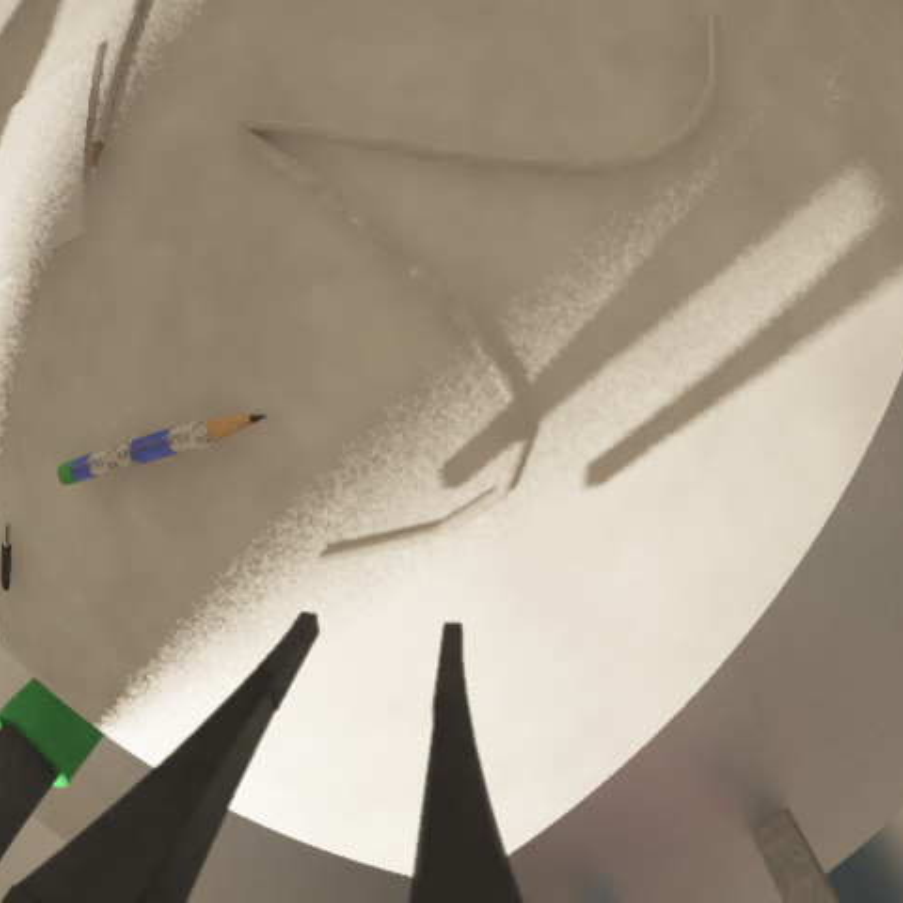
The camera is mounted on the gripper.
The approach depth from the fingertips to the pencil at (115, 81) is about 0.028 metres.
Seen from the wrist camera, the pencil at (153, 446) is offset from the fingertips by 0.099 metres to the left.
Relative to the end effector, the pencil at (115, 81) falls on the left.
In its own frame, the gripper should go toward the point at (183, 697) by 0.135 metres to the left and 0.094 metres down.
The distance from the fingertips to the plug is 0.258 metres.
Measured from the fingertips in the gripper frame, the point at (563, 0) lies 0.065 metres to the right, 0.235 metres up and 0.038 metres forward.
